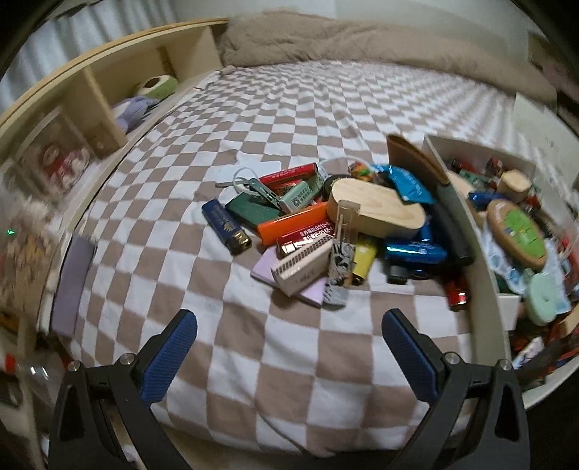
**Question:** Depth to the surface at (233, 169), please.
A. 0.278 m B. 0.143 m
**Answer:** A. 0.278 m

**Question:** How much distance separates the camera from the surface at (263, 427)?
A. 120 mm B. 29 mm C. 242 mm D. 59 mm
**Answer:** A. 120 mm

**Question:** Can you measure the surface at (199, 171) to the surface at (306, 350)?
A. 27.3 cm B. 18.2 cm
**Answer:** A. 27.3 cm

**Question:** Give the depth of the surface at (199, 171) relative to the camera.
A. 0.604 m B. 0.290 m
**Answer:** B. 0.290 m

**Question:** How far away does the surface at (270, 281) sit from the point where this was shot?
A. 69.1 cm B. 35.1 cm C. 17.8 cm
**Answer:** C. 17.8 cm

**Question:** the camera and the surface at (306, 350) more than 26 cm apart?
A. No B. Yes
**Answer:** A. No

